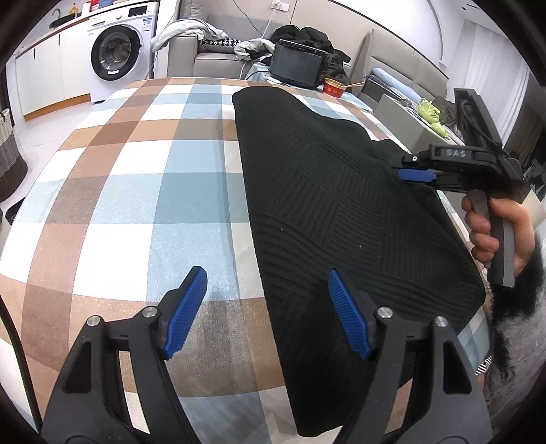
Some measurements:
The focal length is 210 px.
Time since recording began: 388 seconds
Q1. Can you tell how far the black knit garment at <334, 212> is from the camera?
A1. Around 19.3 cm.

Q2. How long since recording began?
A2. It has been 388 seconds since recording began.

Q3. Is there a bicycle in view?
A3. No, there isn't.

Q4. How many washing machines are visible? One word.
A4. One

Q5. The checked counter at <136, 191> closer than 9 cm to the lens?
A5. No

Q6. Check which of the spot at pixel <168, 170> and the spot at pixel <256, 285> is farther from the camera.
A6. The spot at pixel <168, 170> is the more distant one.

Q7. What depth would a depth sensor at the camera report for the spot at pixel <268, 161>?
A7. Around 20.9 cm.

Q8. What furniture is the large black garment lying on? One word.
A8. Table

